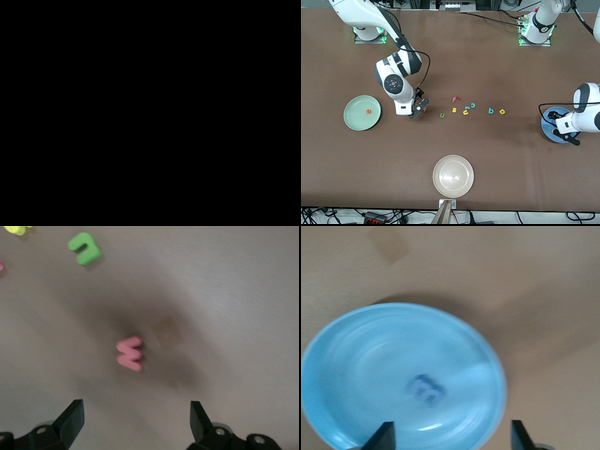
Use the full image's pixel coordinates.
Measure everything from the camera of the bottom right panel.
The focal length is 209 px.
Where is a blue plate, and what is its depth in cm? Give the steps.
Location: (352, 355)
Opposite edges: (306, 348), (499, 423)
Size in the image = sqrt((499 - 306)^2 + (423 - 348)^2) = 207 px
Actual size: about 19.9 cm
Depth = focal length * actual size / size in the image = 209 * 19.9 / 207 = 20.1 cm
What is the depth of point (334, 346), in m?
0.192
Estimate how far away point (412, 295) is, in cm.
19.4
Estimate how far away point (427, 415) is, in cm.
24.0
